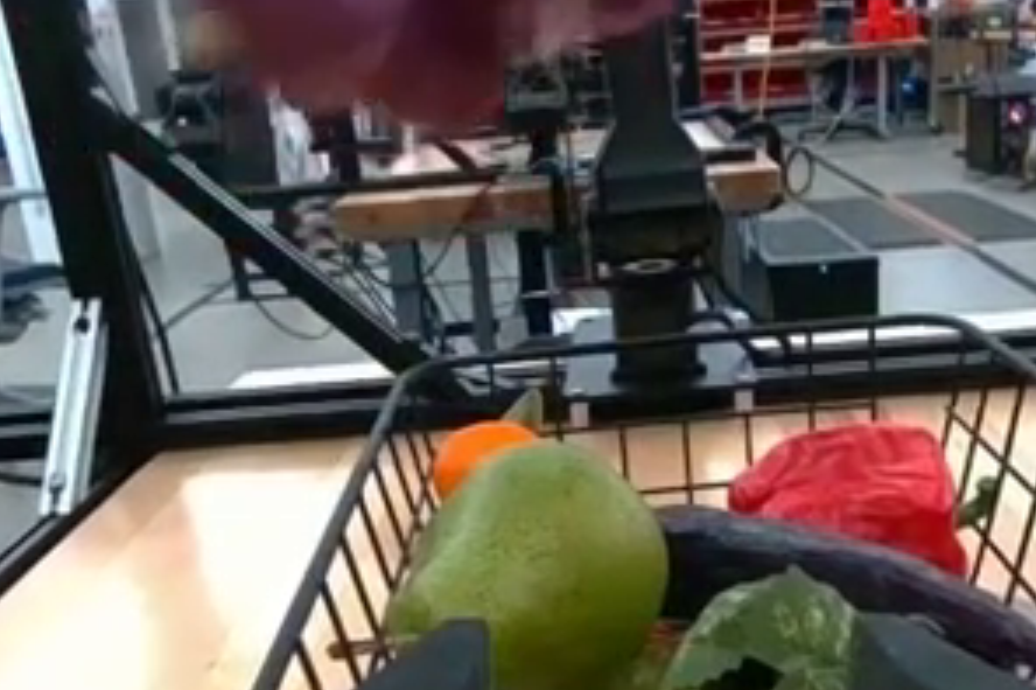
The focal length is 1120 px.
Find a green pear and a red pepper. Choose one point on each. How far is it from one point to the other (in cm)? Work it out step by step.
Green pear: at (526, 569), depth ~ 30.7 cm
Red pepper: at (852, 485), depth ~ 37.5 cm
Difference across the image ~ 10.8 cm
Depth difference = 37.5 - 30.7 = 6.8 cm
Distance = sqrt(difference across the image**2 + depth difference**2) = sqrt(10.8**2 + 6.8**2) = 12.8 cm
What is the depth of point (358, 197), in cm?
222.1
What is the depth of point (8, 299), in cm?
359.8
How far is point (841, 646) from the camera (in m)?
0.26
